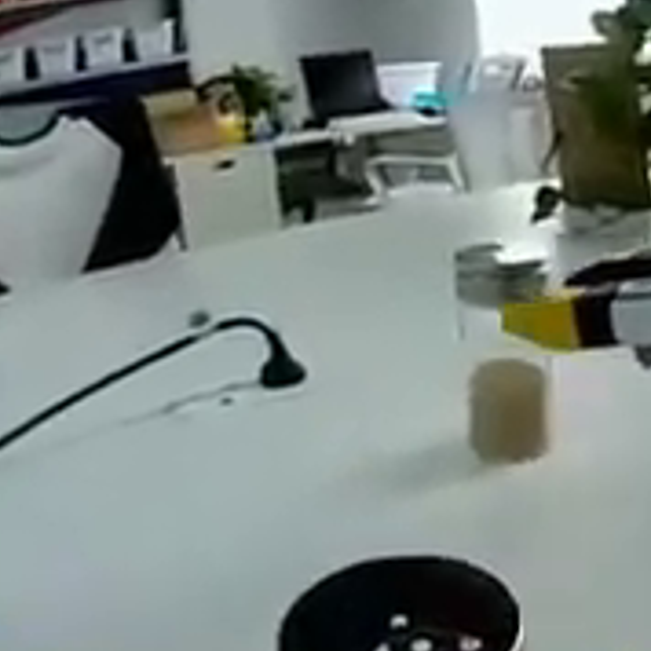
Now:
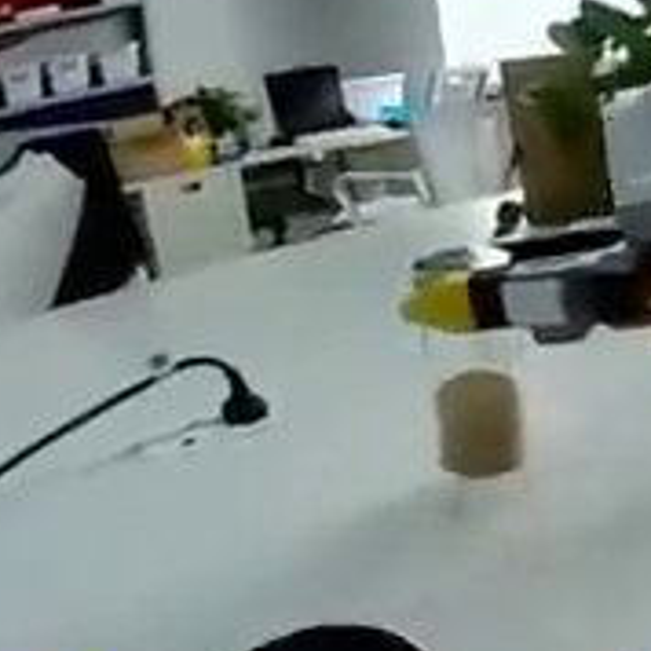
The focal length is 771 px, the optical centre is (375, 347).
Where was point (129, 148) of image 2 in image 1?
[163, 122]
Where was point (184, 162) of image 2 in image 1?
[217, 140]
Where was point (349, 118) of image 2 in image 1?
[383, 104]
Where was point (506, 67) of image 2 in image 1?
[547, 55]
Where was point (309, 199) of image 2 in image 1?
[339, 183]
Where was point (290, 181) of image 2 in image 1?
[321, 164]
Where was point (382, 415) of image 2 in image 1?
[420, 384]
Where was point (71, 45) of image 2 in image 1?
[106, 20]
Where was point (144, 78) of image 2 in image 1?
[178, 56]
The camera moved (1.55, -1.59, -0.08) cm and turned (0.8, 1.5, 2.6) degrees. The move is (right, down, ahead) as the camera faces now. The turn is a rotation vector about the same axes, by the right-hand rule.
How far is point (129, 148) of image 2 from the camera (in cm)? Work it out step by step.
Match in image 1: (163, 122)
Lens distortion: too large to triangulate
Depth ≈ 293.0 cm
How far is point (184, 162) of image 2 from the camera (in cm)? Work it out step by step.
Match in image 1: (217, 140)
Lens distortion: too large to triangulate
Depth ≈ 297.7 cm
